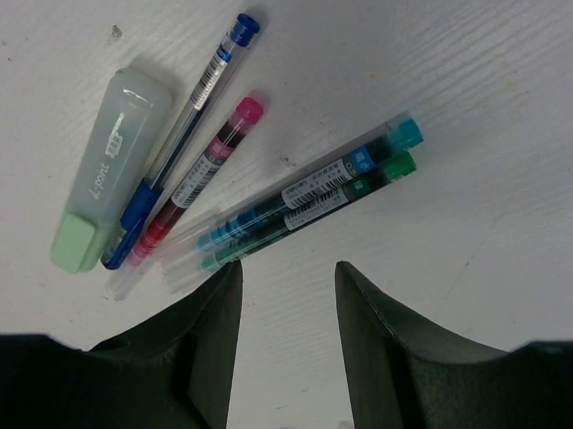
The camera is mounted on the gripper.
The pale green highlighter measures 0.9 inches across.
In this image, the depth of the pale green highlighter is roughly 5.8 inches.
